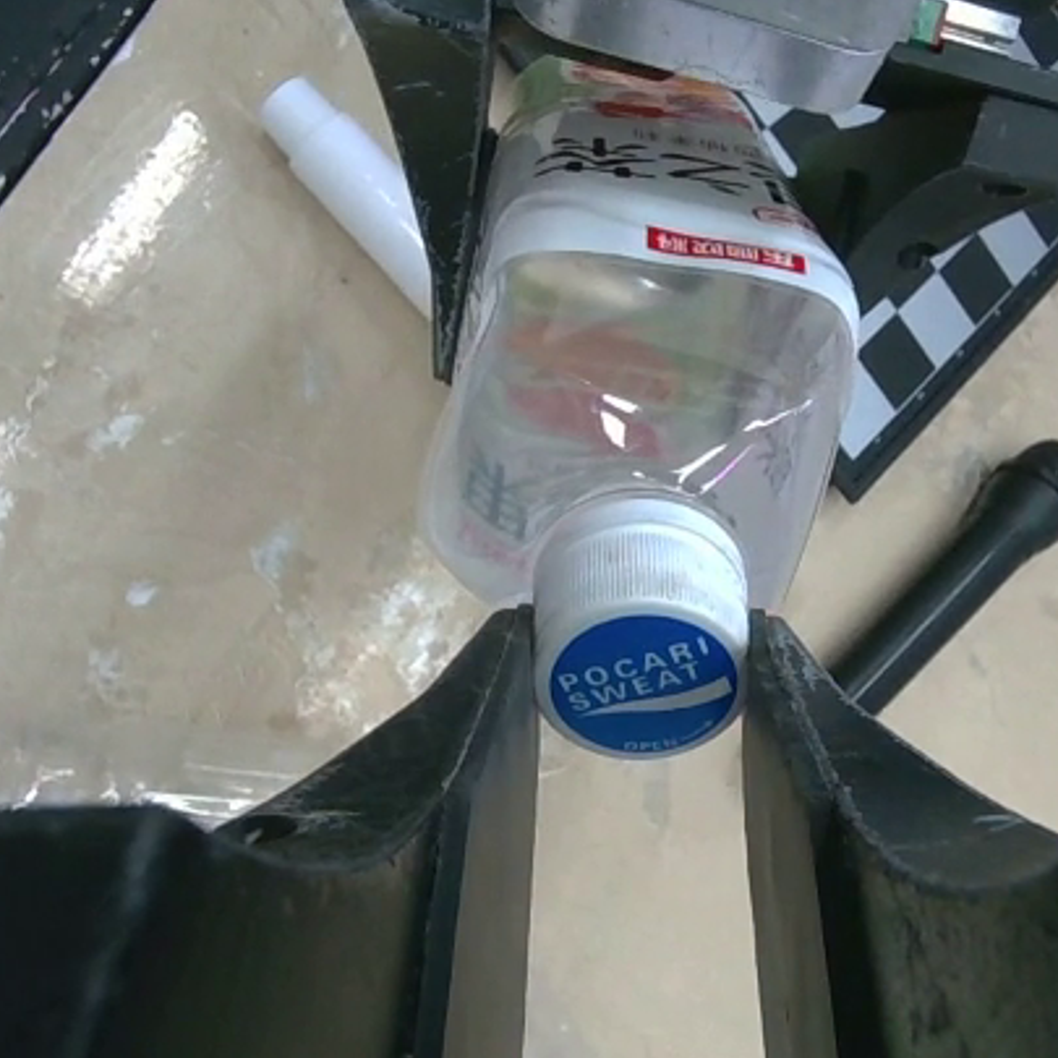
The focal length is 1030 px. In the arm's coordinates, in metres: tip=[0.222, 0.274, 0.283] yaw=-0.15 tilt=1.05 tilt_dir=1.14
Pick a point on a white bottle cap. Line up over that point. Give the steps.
White bottle cap: at (641, 583)
Where the gripper would land: (338, 632)
Offset right in the picture ≈ -0.008 m (as if seen from straight overhead; perspective puts the point's pixel right of the landing spot)
Offset up in the picture ≈ 0.007 m
Picture right, in the arm's axes = (cos(yaw), sin(yaw)) = (cos(-0.15), sin(-0.15)) = (0.989, -0.149)
Picture up, in the arm's axes = (-sin(yaw), cos(yaw)) = (0.149, 0.989)
Move = offset right × picture right + offset up × picture up = -0.008 × (0.989, -0.149) + 0.007 × (0.149, 0.989) = (-0.007, 0.008) m
Goal = tip + move = (0.222, 0.274) + (-0.007, 0.008) = (0.215, 0.282) m
Distance to move = √((-0.007)² + 0.008²) = 0.011 m
Lined up to begin with (within 0.02 m)? 0.011 < 0.02, so yes
